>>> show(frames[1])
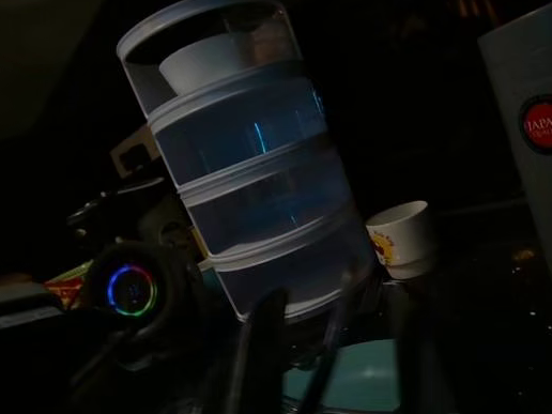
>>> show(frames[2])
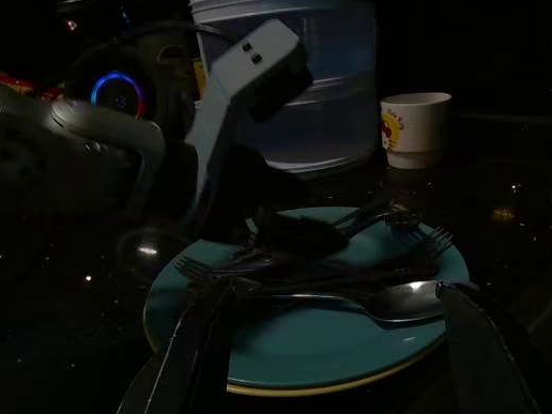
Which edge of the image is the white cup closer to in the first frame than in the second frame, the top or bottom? bottom
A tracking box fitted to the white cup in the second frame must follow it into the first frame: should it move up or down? down
